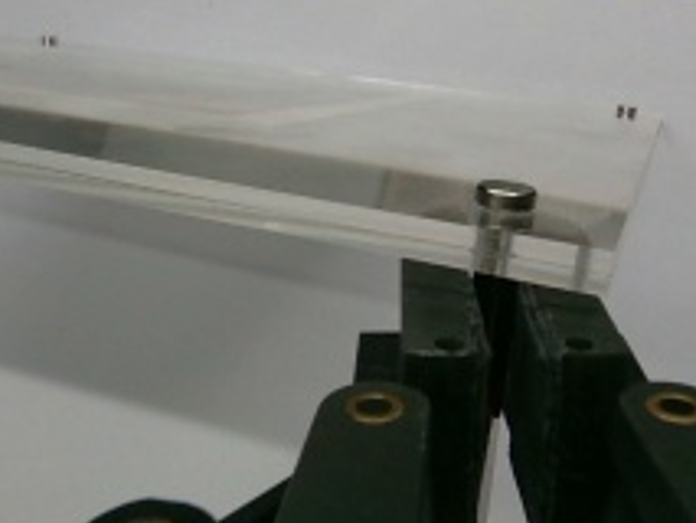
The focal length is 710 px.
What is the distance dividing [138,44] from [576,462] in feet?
1.251

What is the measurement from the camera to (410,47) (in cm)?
35.7

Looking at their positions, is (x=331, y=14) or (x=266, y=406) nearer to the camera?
(x=266, y=406)

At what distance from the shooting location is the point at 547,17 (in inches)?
14.08

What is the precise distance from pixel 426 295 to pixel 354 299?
0.154m

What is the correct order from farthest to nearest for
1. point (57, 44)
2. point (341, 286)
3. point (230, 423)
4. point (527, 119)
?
point (57, 44)
point (527, 119)
point (341, 286)
point (230, 423)

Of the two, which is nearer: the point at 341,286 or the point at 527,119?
the point at 341,286

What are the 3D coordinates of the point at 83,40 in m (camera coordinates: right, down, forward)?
(-0.147, -0.124, 0.413)

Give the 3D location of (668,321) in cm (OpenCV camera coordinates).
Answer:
(10.1, 1.9, 21.4)

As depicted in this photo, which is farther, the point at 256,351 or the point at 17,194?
the point at 17,194

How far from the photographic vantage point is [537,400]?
0.254 ft

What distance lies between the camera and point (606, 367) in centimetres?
7.3

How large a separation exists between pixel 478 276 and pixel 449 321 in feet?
0.045

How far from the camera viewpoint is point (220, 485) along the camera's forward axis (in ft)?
0.663

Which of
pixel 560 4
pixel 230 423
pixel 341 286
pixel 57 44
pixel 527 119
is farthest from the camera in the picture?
pixel 57 44

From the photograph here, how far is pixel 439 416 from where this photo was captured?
0.078 meters

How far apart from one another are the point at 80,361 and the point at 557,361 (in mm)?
204

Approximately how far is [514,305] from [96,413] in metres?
0.172

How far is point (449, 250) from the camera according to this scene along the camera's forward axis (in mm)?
93

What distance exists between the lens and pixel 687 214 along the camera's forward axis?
24.4 centimetres

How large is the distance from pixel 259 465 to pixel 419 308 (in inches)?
5.22

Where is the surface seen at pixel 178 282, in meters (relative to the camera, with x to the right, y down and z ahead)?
(-0.060, 0.007, 0.263)

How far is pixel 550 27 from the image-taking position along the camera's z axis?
35.0 centimetres
